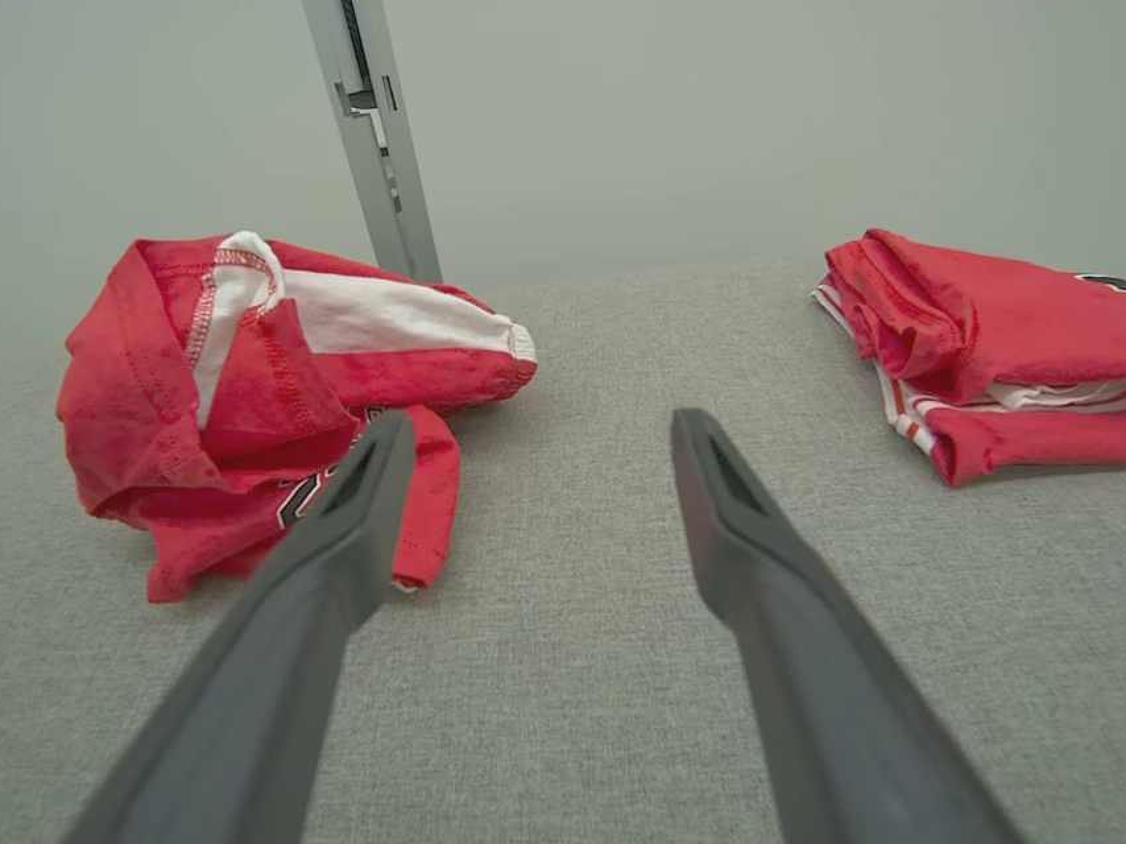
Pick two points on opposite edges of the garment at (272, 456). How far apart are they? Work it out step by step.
Real span ≈ 13.9 cm
Opposite edges: (239, 577), (328, 256)
Apparent span = √((328 − 239)² + (577 − 256)²) = 333 px
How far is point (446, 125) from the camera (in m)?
0.734
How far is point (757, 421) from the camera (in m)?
0.310
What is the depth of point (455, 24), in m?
0.678
